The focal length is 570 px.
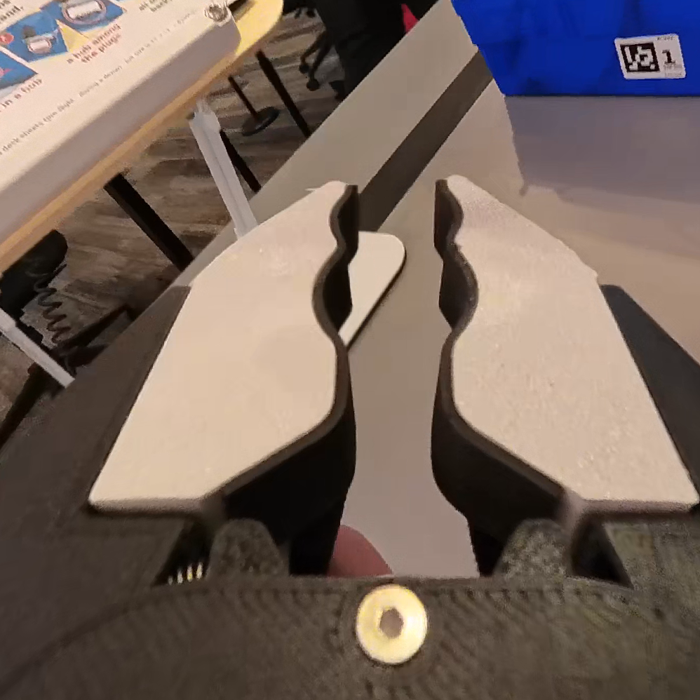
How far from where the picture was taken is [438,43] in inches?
22.20

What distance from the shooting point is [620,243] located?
11.08 inches

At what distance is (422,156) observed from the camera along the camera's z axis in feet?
1.411

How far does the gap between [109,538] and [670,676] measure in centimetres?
5.4

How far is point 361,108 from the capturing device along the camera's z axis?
0.549 m

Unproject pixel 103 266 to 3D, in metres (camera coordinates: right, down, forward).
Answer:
(-1.147, -0.420, 2.743)

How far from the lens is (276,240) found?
0.339 feet

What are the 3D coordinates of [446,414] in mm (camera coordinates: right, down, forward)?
(13, 7, 74)

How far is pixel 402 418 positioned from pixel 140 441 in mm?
221

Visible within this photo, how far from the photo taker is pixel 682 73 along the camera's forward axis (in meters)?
0.305

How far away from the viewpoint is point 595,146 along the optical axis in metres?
0.335

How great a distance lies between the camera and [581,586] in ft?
0.183

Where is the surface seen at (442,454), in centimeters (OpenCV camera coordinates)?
(1.3, 1.3, 7.9)

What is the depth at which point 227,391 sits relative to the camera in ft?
0.260
